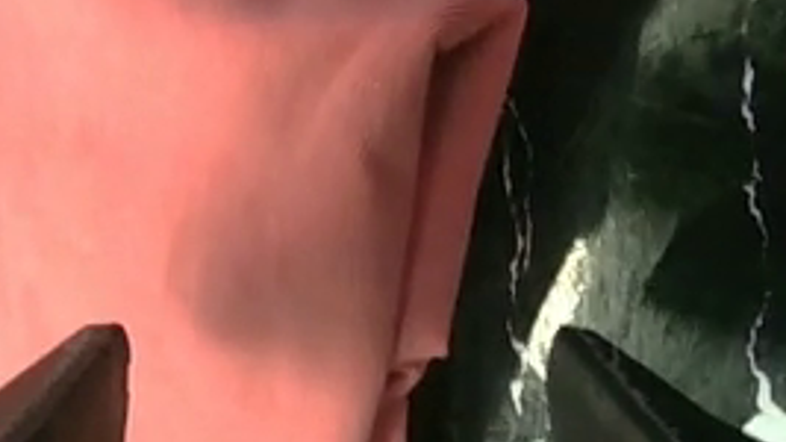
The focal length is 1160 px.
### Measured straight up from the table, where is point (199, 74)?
It's 3.5 cm up.

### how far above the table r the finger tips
The tips are 3.2 cm up.

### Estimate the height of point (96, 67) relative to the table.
Its height is 3.4 cm.

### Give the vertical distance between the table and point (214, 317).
It's 3.4 cm up.

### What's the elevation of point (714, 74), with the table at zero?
It's 0.0 cm up.

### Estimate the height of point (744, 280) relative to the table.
Its height is 0.0 cm.

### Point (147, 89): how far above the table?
Its height is 3.4 cm.

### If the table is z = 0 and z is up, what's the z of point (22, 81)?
It's 3.3 cm up.

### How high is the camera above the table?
The camera is at 13.6 cm.

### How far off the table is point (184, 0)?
Its height is 3.3 cm.

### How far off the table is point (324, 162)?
It's 3.6 cm up.

